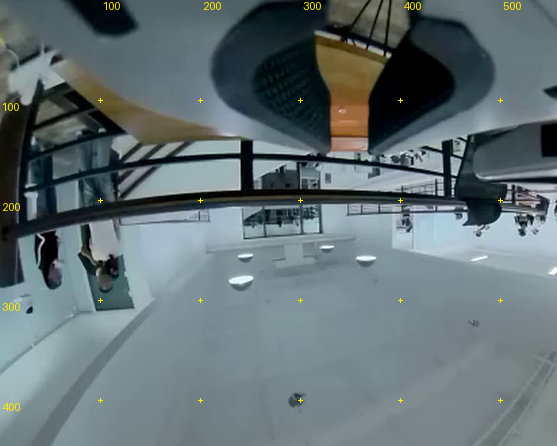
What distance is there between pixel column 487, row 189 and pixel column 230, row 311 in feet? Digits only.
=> 17.5
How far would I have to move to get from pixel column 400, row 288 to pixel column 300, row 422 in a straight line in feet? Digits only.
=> 13.7
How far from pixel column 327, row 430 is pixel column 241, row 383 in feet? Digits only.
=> 4.9
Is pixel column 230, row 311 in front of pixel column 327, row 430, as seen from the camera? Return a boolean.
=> false
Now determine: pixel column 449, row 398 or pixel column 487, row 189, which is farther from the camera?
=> pixel column 449, row 398
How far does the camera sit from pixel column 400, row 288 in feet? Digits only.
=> 14.9
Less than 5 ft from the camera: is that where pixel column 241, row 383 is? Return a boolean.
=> false
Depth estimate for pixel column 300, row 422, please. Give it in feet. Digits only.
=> 5.9
